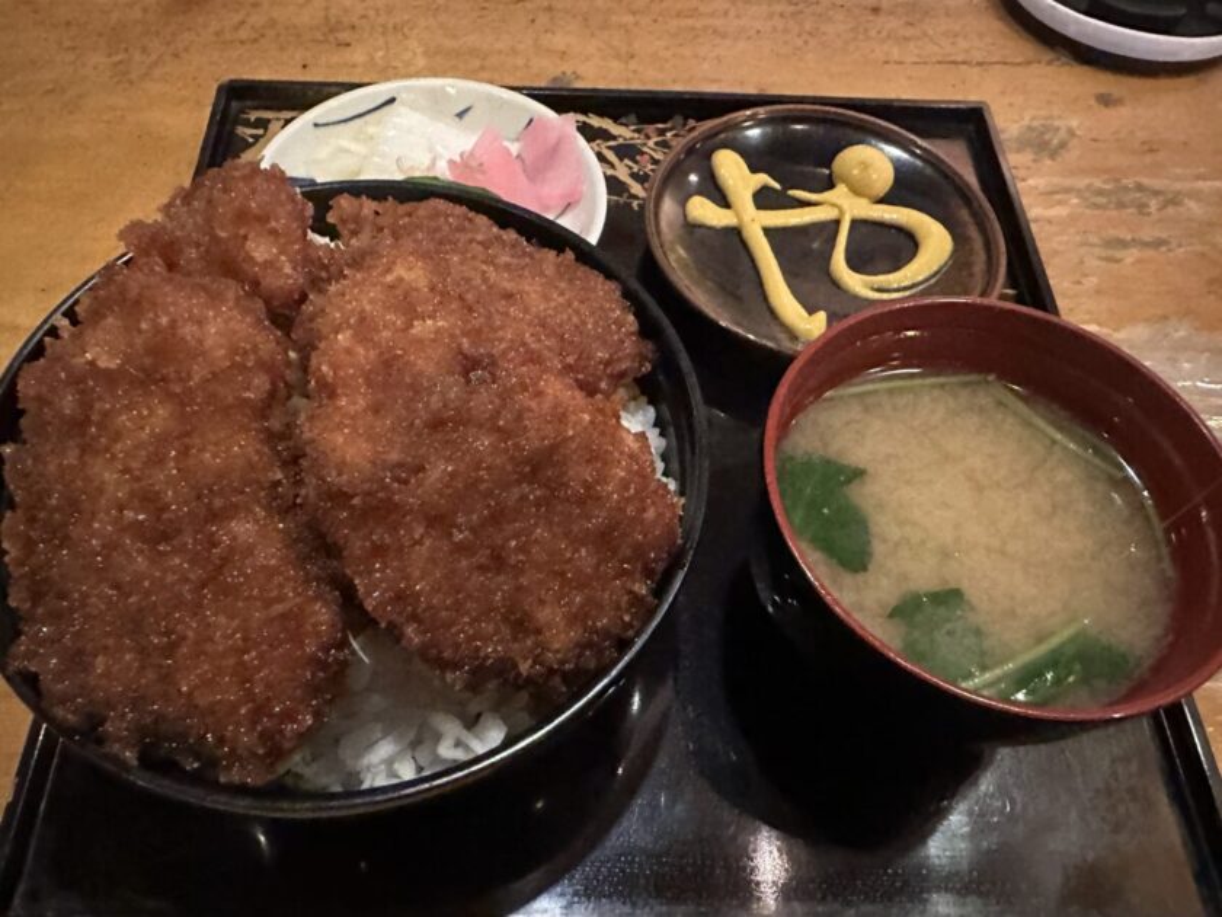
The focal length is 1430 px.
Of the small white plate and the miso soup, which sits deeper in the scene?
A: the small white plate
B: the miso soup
A

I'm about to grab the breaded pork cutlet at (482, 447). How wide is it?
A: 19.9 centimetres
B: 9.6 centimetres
B

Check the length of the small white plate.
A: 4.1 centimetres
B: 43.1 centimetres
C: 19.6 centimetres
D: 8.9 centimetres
D

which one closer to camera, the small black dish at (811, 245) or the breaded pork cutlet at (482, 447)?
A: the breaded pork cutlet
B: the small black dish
A

